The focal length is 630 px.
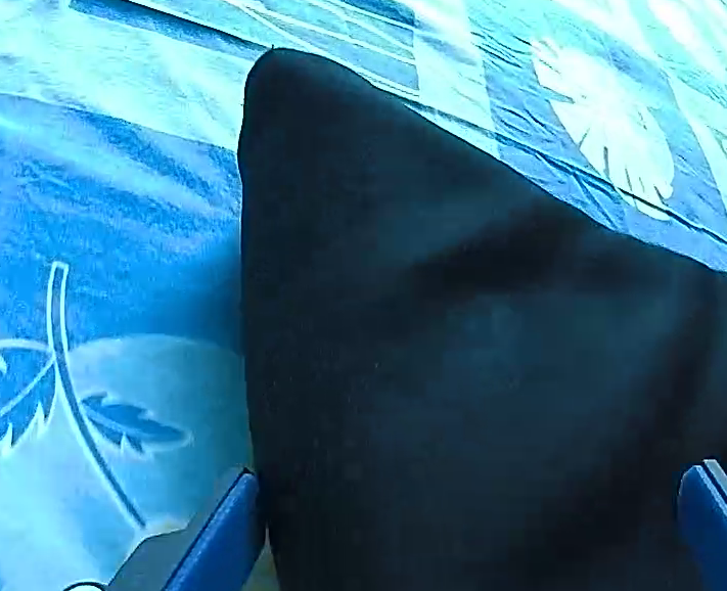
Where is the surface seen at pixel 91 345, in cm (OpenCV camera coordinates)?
(-6.5, 1.1, 13.9)

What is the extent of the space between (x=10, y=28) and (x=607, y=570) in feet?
0.786

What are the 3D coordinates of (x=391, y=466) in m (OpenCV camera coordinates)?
(0.005, 0.036, 0.131)

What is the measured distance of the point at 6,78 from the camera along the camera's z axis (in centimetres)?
15.8

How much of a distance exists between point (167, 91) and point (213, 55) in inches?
1.04

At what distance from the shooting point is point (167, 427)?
0.456ft

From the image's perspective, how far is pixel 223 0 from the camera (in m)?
0.219

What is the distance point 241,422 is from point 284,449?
2.4 cm

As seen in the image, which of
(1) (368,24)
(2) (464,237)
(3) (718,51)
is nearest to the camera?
(2) (464,237)

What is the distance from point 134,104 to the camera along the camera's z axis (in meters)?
0.177

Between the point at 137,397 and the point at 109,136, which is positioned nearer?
the point at 137,397

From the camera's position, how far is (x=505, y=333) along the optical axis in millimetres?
159

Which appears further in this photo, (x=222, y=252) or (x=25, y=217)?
(x=222, y=252)

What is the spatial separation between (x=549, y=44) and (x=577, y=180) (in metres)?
0.118

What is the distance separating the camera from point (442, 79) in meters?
0.262

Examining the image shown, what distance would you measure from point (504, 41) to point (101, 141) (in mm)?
228

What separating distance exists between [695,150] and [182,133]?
36.2cm

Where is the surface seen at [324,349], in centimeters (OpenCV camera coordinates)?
(-0.9, 1.2, 14.0)

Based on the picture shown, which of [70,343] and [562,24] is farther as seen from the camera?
[562,24]

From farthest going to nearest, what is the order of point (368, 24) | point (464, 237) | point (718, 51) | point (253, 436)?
point (718, 51), point (368, 24), point (464, 237), point (253, 436)

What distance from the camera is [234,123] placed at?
193mm

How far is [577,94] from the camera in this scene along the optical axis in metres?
0.326

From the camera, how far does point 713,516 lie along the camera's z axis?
9.4cm
